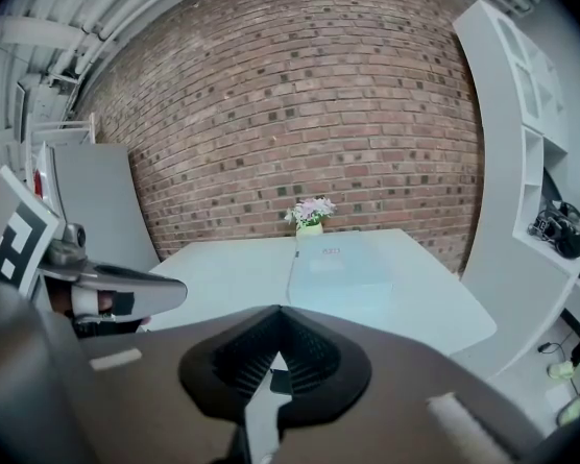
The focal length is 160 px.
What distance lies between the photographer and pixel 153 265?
2.888 feet

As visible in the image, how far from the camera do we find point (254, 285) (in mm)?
473

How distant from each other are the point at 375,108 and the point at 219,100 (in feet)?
2.360

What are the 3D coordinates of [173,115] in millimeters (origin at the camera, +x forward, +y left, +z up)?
(620, 638, 651)

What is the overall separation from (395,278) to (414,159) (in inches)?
22.93

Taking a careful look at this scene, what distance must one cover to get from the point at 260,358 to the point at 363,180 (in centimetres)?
74.8

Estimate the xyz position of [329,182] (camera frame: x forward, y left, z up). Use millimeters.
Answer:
(687, -178, 222)

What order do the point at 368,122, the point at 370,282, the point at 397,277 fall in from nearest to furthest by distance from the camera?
the point at 370,282 < the point at 397,277 < the point at 368,122

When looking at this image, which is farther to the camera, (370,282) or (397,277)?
(397,277)

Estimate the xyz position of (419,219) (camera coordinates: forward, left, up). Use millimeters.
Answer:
(688, -672, 63)

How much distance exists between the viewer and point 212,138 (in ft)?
2.165

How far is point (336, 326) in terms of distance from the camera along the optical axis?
7.8cm

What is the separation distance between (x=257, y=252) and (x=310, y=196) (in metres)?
0.353

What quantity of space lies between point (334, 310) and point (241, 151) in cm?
73.4

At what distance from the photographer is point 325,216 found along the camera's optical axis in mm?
690

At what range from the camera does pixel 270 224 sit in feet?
2.618

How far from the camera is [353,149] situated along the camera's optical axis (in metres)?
0.620

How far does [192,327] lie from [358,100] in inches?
33.41

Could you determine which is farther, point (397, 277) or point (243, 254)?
point (243, 254)

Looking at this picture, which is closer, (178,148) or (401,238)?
(401,238)

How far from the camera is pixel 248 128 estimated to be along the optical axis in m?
0.632

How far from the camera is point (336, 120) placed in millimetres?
581

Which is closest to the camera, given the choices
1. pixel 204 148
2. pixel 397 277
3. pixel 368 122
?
pixel 397 277
